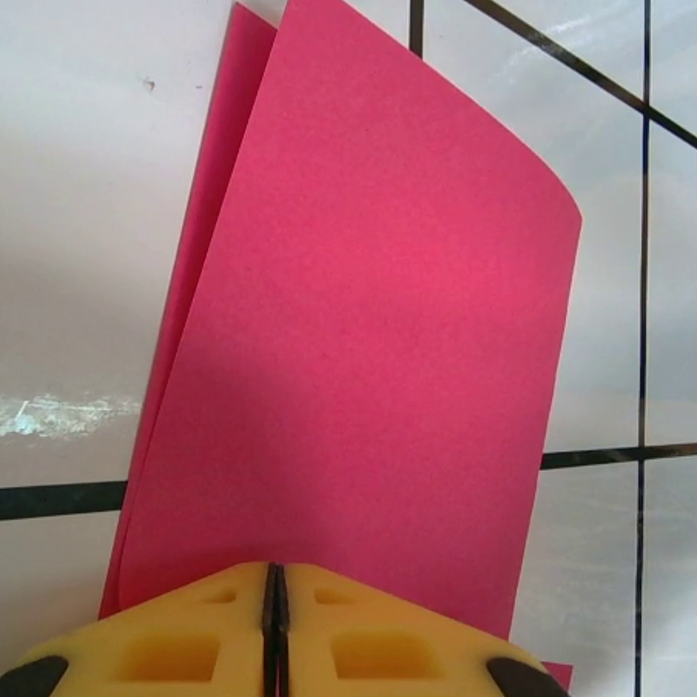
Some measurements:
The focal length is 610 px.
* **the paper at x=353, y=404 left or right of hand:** Right
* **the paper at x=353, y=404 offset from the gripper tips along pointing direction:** 2.5 centimetres
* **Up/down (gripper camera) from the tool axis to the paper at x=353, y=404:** Up
